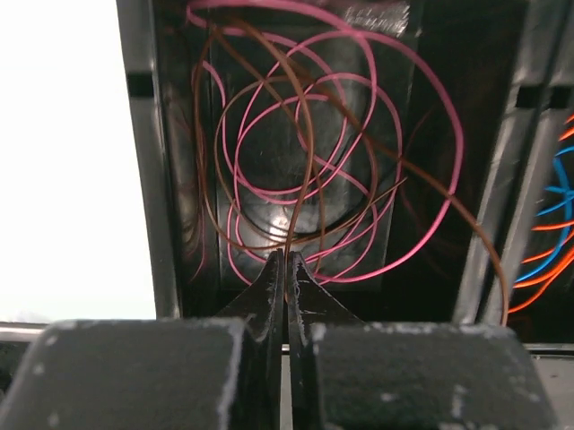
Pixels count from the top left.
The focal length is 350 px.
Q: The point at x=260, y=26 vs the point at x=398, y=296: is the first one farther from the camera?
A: No
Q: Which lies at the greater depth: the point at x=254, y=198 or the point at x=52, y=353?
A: Probably the point at x=254, y=198.
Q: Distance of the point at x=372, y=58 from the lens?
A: The depth is 17 cm.
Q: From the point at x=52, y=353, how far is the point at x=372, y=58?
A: That's roughly 17 cm.
